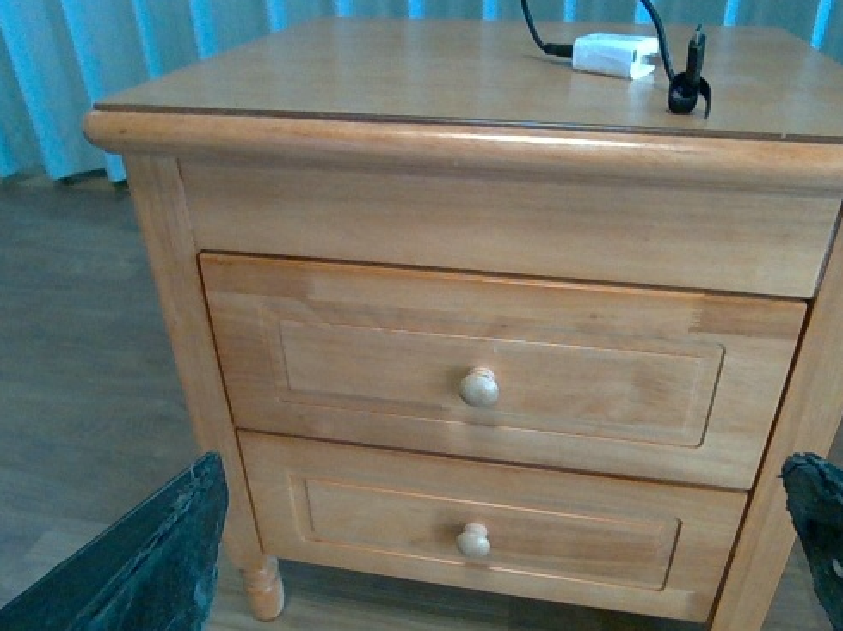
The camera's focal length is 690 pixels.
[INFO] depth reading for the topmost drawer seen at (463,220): 396 mm
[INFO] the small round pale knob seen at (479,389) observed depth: 429 mm
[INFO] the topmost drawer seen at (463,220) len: 369 mm
